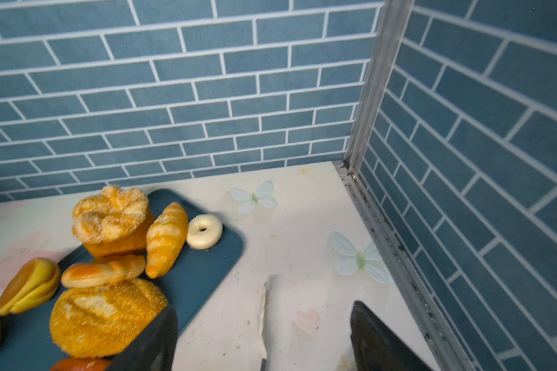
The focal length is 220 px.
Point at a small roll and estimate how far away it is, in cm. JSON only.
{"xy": [113, 268], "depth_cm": 30.5}
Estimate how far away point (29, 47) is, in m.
0.361
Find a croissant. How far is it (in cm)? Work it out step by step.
Location: (166, 234)
Edge pixels: (147, 232), (181, 249)
Apparent size = sqrt((181 - 147)**2 + (249 - 232)**2) = 38 px
Physical size ~ 6.5 cm
Depth = focal length * physical size / apparent size = 220 * 6.5 / 38 = 37.6 cm
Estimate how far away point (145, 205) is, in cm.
39.1
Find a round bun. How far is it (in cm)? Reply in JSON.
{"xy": [100, 316], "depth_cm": 28.9}
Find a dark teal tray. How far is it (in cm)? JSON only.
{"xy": [28, 352], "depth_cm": 31.5}
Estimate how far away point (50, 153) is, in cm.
49.3
